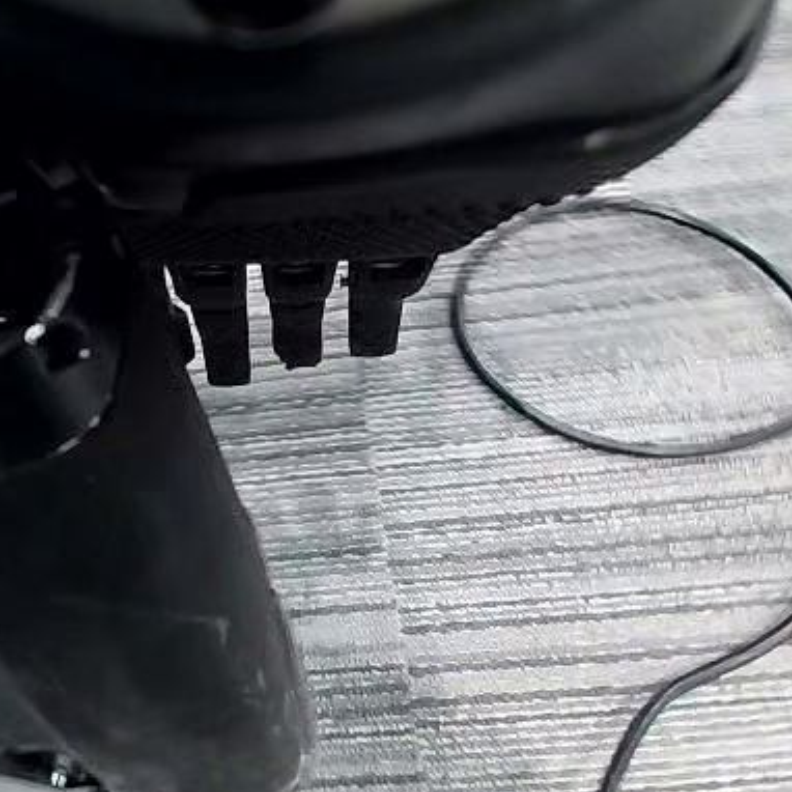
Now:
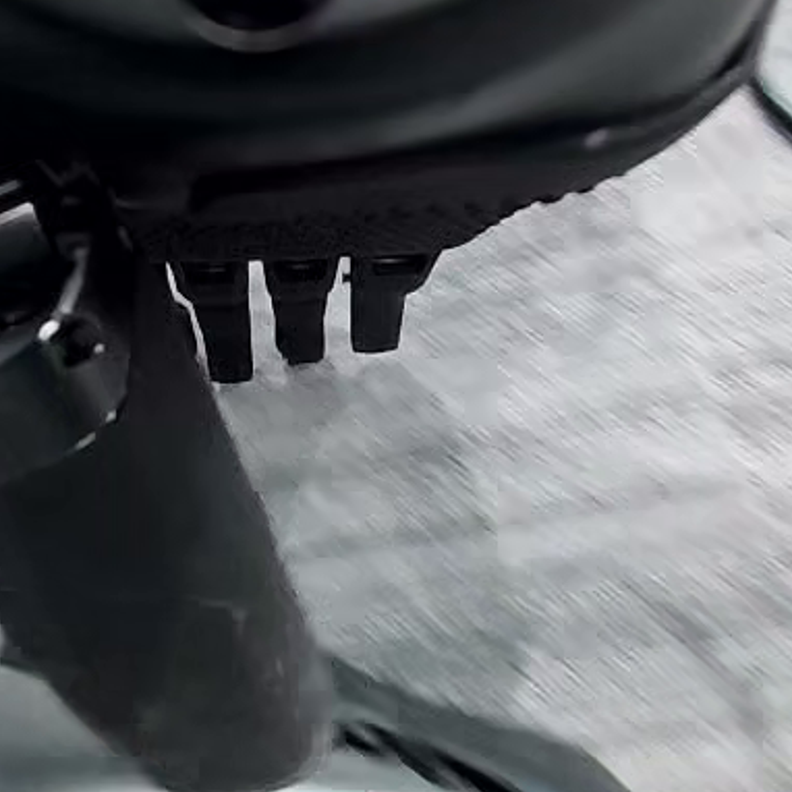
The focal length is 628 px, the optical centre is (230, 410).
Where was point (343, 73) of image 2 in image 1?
on the gripper
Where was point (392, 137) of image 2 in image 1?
on the gripper
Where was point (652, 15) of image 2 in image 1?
on the gripper
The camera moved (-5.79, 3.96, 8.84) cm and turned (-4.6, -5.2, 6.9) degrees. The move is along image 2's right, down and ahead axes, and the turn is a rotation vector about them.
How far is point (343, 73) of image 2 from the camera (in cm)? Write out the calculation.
Match in image 1: it moves with the camera, so can't triangulate
Depth ≈ 4.4 cm
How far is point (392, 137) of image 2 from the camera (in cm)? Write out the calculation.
Match in image 1: it moves with the camera, so can't triangulate
Depth ≈ 4.9 cm
